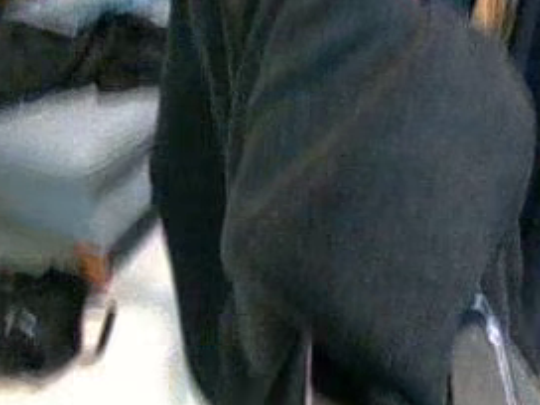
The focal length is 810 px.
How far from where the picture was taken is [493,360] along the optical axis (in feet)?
0.24

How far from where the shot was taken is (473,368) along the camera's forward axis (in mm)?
74

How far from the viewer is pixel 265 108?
0.09 metres

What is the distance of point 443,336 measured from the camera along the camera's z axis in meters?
0.07

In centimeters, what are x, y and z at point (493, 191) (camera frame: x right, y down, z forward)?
(2.4, -0.1, 8.5)

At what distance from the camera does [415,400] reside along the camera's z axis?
73 millimetres

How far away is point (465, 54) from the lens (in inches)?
3.50

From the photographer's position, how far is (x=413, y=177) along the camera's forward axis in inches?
3.14

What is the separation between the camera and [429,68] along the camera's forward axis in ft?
0.28

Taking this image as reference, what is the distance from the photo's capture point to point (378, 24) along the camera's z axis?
0.09 metres
